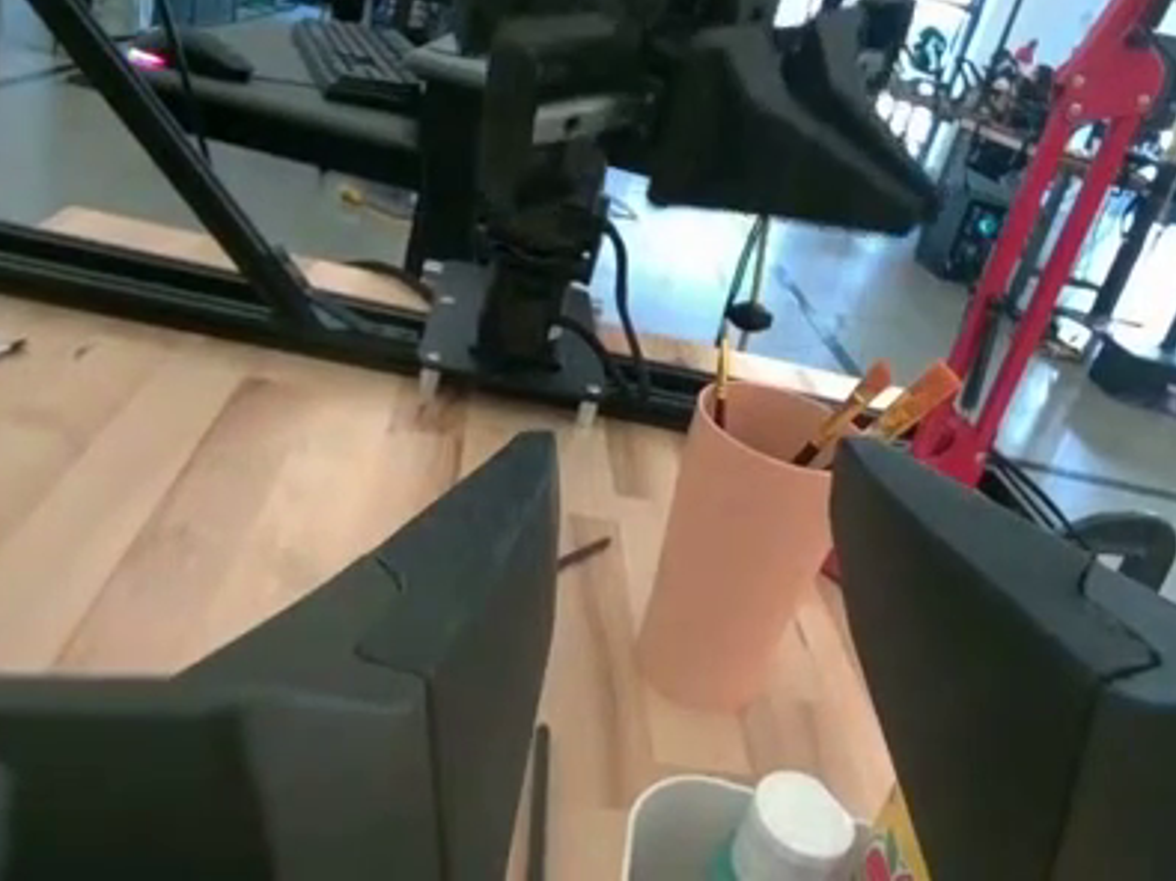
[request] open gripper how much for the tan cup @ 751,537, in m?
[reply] It's about 0.065 meters across.
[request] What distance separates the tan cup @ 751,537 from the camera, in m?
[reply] Roughly 0.385 meters.
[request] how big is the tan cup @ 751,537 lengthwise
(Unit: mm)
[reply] Roughly 143 millimeters at its longest.
